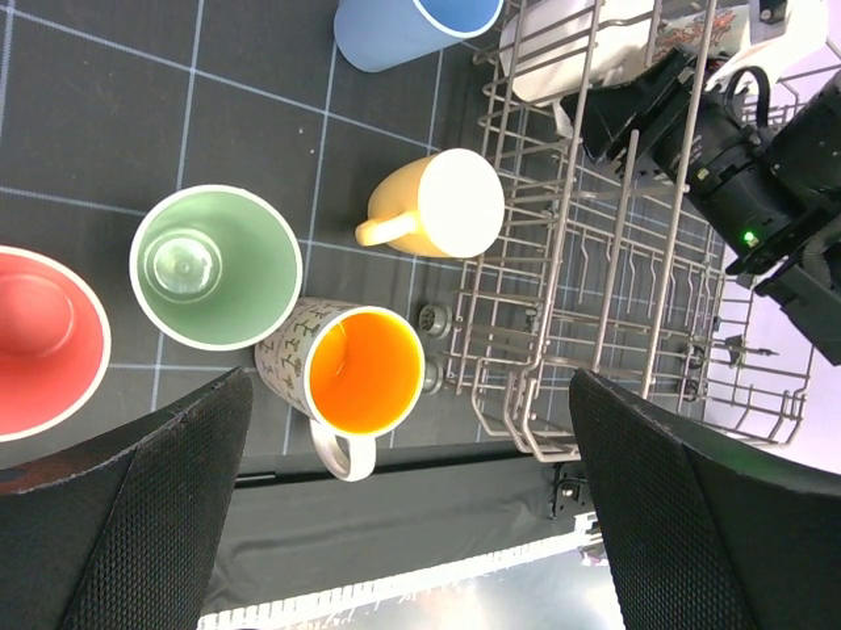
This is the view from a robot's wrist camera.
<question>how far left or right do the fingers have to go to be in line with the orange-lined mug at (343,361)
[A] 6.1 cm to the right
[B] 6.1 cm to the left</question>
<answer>B</answer>
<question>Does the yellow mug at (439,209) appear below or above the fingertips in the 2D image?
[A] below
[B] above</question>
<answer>B</answer>
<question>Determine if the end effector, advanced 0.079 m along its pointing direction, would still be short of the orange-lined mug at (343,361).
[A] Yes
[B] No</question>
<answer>A</answer>
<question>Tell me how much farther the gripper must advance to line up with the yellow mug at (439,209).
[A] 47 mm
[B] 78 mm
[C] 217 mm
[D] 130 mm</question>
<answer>C</answer>
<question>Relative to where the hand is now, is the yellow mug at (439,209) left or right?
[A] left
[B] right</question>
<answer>B</answer>
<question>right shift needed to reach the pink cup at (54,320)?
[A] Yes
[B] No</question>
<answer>B</answer>
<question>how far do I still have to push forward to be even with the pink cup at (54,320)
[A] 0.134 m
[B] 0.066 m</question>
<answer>A</answer>
